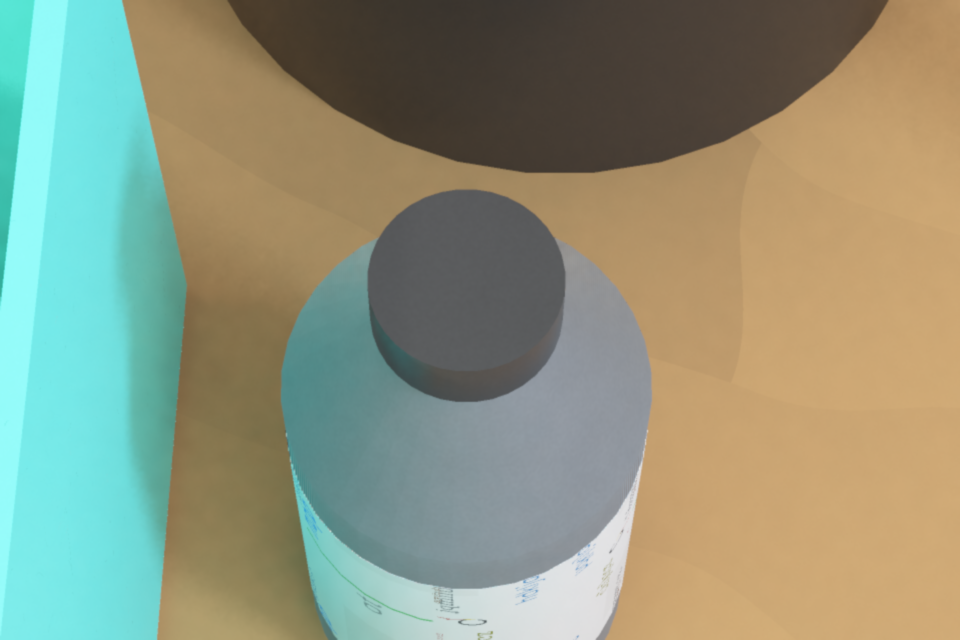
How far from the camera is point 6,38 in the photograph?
0.48 m

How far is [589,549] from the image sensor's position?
0.48m

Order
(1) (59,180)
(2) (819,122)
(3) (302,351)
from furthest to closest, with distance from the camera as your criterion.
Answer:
1. (2) (819,122)
2. (3) (302,351)
3. (1) (59,180)

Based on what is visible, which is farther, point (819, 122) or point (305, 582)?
point (819, 122)

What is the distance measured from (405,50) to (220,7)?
0.07 metres

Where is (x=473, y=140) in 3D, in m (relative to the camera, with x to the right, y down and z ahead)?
(-0.001, -0.037, 0.592)

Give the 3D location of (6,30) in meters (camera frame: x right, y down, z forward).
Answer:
(-0.079, -0.048, 0.479)

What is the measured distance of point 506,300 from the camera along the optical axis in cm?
43.3

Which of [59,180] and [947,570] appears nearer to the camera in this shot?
[59,180]

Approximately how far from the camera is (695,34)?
21.64 inches

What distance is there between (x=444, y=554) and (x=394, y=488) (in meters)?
0.01

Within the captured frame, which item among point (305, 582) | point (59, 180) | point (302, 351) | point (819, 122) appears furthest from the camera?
point (819, 122)

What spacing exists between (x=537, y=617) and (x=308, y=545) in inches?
1.77

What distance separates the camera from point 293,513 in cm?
57.3

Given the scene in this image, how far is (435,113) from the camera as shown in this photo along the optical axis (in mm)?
585

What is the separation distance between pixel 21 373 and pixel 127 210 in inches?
3.91

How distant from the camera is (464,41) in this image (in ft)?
1.80

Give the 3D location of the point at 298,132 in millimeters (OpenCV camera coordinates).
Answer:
(-38, -39, 606)

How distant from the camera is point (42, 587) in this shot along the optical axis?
0.42m

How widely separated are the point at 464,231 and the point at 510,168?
165mm

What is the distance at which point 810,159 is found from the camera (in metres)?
0.60

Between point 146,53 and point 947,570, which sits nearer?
point 947,570

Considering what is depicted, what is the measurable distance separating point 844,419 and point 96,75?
0.639 feet
